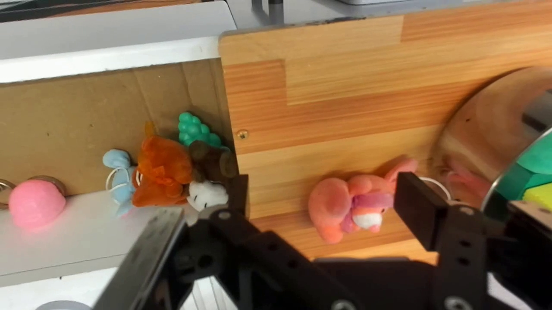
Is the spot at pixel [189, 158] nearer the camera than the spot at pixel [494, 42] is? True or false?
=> False
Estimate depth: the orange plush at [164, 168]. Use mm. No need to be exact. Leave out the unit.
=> 253
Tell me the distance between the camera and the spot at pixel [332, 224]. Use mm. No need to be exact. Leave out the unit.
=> 234
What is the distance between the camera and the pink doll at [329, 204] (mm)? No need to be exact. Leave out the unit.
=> 228
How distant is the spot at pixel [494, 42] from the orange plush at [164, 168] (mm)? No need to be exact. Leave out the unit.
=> 243
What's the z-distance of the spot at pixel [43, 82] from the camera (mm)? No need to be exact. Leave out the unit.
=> 250
